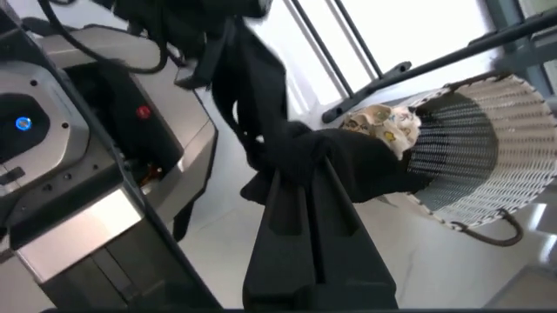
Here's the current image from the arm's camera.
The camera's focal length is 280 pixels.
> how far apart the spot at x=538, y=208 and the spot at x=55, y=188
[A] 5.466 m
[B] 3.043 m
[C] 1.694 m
C
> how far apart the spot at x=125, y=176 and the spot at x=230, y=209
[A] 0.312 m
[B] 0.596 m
B
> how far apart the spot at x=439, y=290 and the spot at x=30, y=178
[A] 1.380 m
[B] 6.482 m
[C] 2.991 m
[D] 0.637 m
A
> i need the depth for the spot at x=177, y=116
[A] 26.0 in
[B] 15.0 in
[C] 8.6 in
A
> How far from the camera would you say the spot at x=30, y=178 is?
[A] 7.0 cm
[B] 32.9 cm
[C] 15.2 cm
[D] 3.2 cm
B
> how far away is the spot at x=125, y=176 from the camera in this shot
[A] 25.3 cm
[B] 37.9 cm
B
